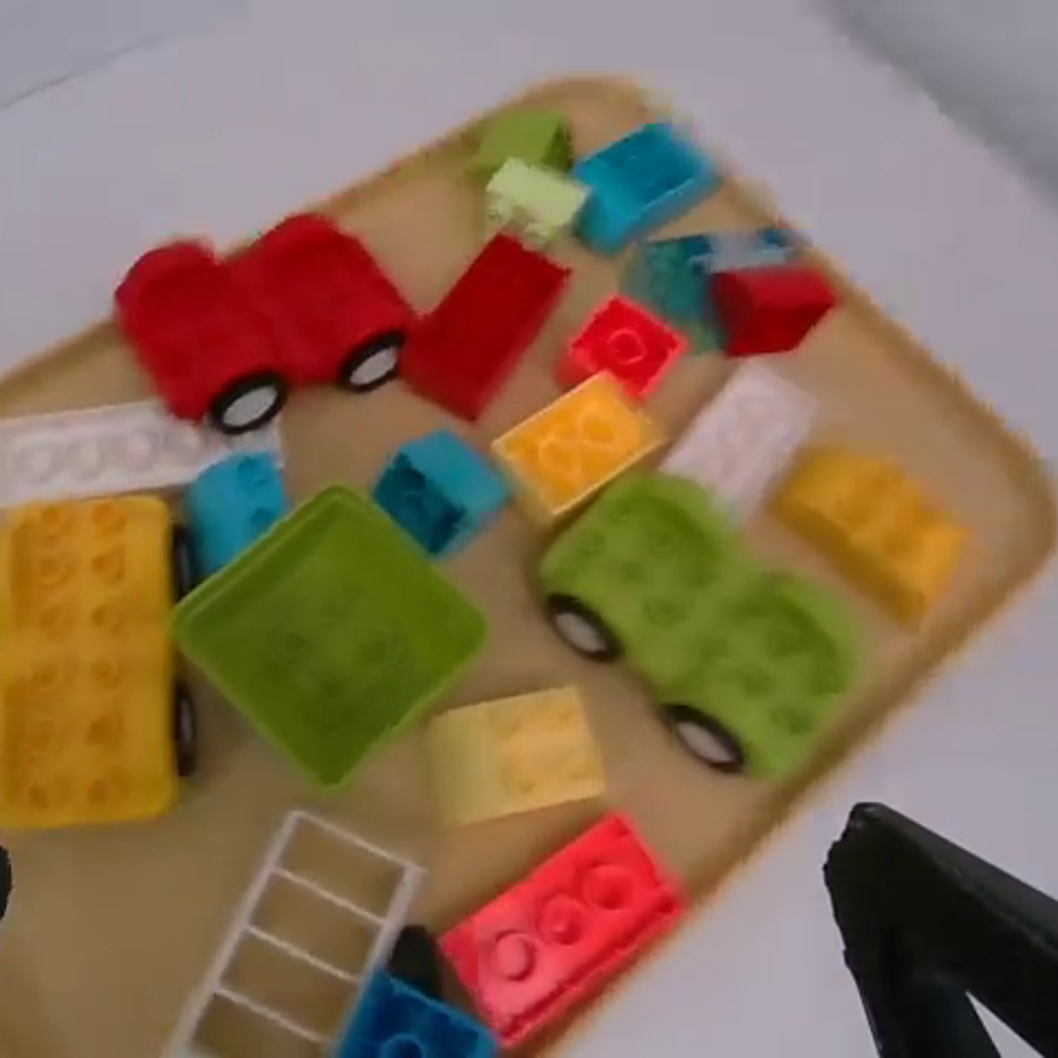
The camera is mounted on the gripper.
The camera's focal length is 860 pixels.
Prompt: Which object, the deep green square plastic bin @ (329,633) or the yellow block @ (510,754), has the smaller real-world dimensions?
Response: yellow block

Prompt: Would the red block @ (538,948) turn out too wide for fingers spreading to 2cm?
Response: Yes

Prompt: In the camera view, which way is the deep green square plastic bin @ (329,633) from the red block @ (538,948): left or right?
Response: left

Prompt: Say right or left: which way should the wooden tray @ (113,926) move to be centred horizontally in this photo?
Response: right

Prompt: Which way, left or right, should the wooden tray @ (113,926) be dragged across the image to reach the yellow block @ (510,754)?
Response: right

Prompt: Direction in the image for moving the wooden tray @ (113,926) to the deep green square plastic bin @ (329,633)? Answer up or down.
Response: up

